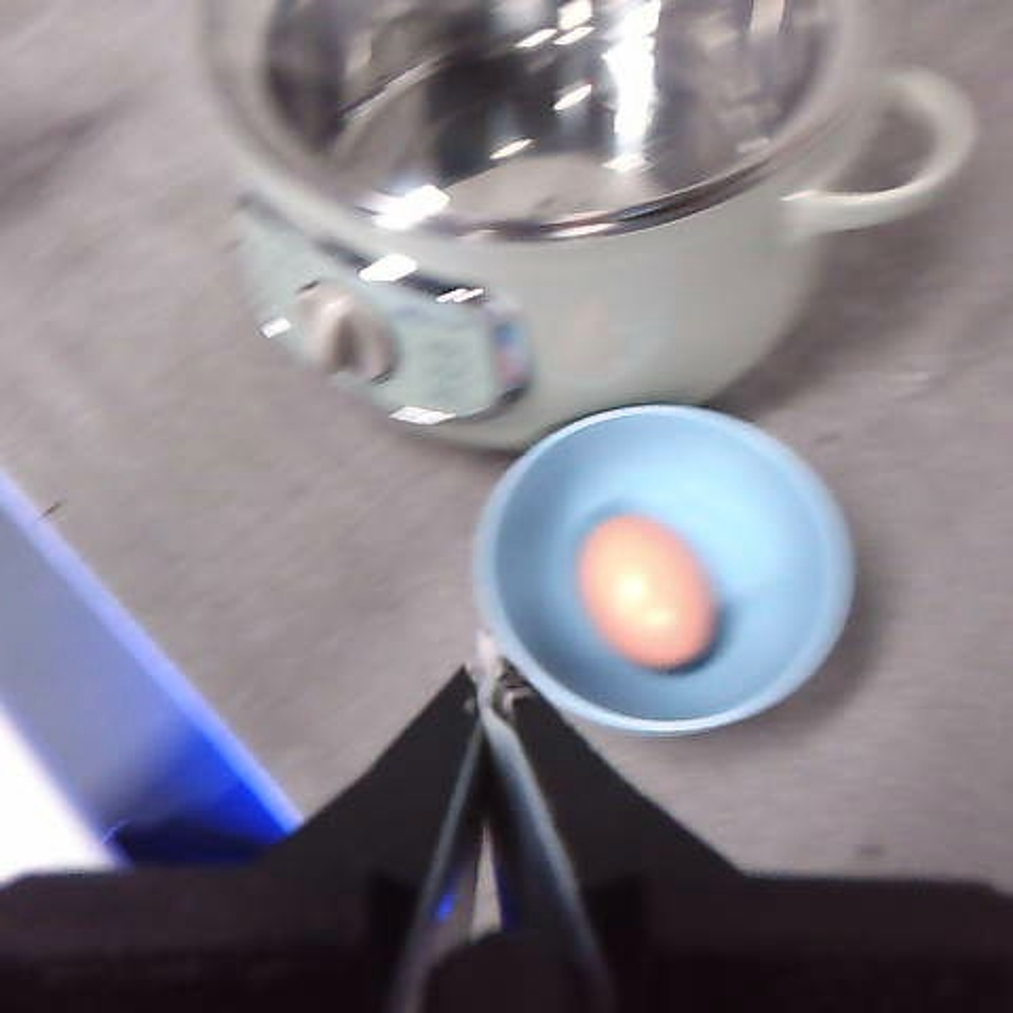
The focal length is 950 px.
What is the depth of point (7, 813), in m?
0.349
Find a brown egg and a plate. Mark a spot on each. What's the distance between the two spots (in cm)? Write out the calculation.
Brown egg: pixel (648, 594), depth ≈ 33.5 cm
Plate: pixel (758, 526), depth ≈ 35.7 cm
Offset in the image plane ≈ 5.1 cm
Depth offset = 35.7 − 33.5 = 2.2 cm
Distance = √(offset in the image plane² + depth offset²) = √(5.1² + 2.2²) = 5.6 cm
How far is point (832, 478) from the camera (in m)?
0.396
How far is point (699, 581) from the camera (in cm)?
33.9
